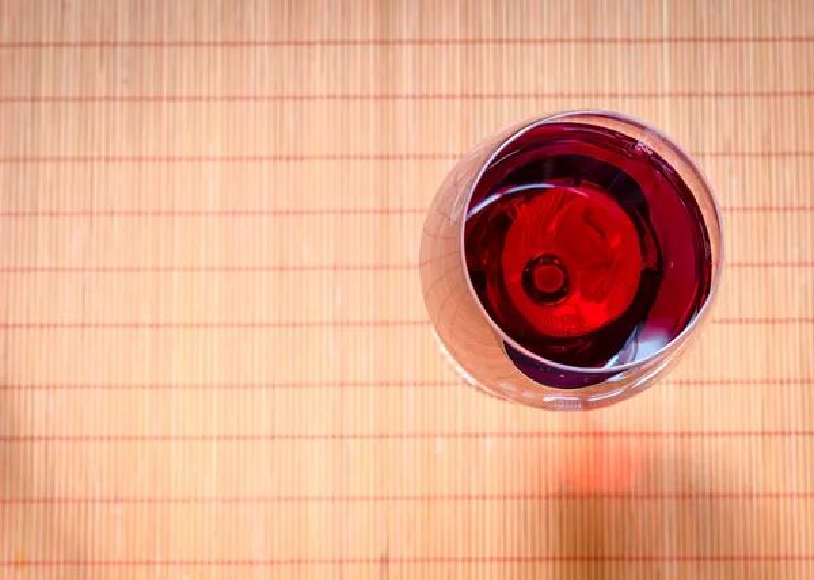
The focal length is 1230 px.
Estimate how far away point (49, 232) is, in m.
0.40
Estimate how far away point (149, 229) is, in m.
0.40
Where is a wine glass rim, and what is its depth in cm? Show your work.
Position in the image: (683, 157)
Endpoints: (541, 117), (653, 358)
Apparent span = sqrt((653 - 541)^2 + (358 - 117)^2) = 266 px
Physical span ≈ 6.8 cm
Depth = focal length * physical span / apparent span = 1230 * 6.8 / 266 = 31.4 cm
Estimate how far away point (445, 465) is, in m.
0.40
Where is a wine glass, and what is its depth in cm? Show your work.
Position in the image: (571, 260)
Endpoints: (449, 361), (691, 160)
Apparent span = sqrt((691 - 449)^2 + (361 - 160)^2) = 315 px
Physical span ≈ 8.8 cm
Depth = focal length * physical span / apparent span = 1230 * 8.8 / 315 = 34.4 cm
